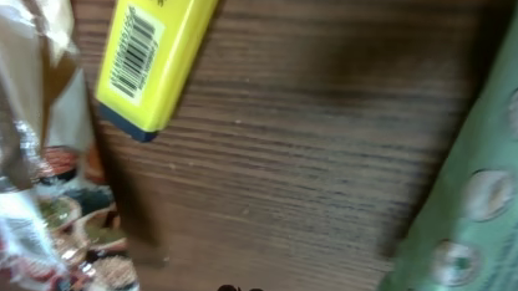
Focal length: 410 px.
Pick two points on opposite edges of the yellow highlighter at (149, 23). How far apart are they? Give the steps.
Physical size ~ 2.5 cm
Opposite edges: (115, 10), (199, 44)
Size in pixels = sqrt((199 - 115)**2 + (44 - 10)**2) = 91 px
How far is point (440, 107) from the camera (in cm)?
10.5
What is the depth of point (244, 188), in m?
0.146
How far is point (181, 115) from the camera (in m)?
0.139
